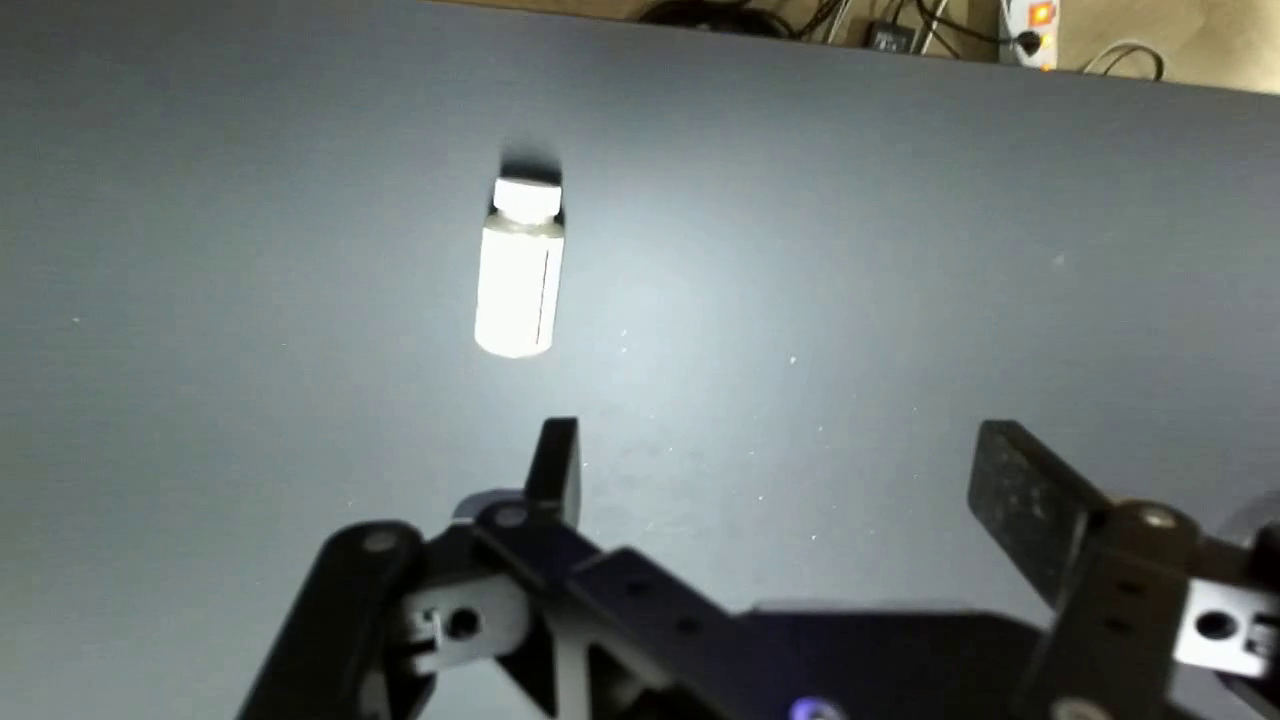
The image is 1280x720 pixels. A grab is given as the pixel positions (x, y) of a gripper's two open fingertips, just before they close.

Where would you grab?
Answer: [[469, 255], [577, 272]]

